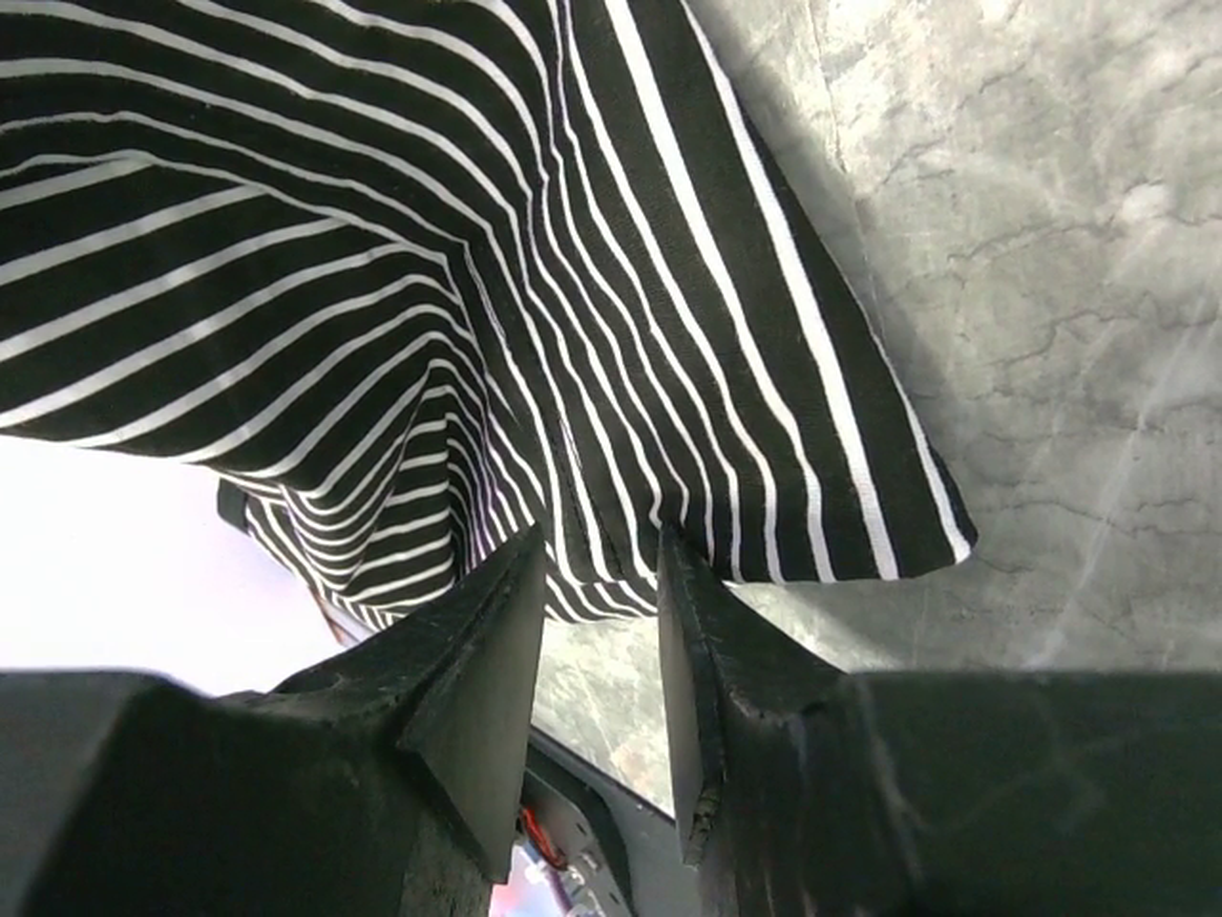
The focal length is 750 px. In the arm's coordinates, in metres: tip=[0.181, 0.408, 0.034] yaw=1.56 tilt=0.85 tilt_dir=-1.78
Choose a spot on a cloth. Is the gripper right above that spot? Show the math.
Cloth: at (451, 272)
Going straight down, the gripper lands at: (660, 508)
Error right in the picture ≈ -0.067 m
Error up in the picture ≈ 0.030 m
Picture right, in the arm's axes = (cos(yaw), sin(yaw)) = (cos(1.56), sin(1.56)) = (0.011, 1.000)
Picture up, in the arm's axes = (-sin(yaw), cos(yaw)) = (-1.000, 0.011)
Move = error right · picture right + error up · picture up = -0.067 · (0.011, 1.000) + 0.030 · (-1.000, 0.011) = (-0.031, -0.067) m
Goal = tip + move = (0.181, 0.408) + (-0.031, -0.067) = (0.150, 0.341) m
Length of the move = √((-0.031)² + (-0.067)²) = 0.074 m
Lined up (within 0.02 m)? 0.074 ≥ 0.02, so no
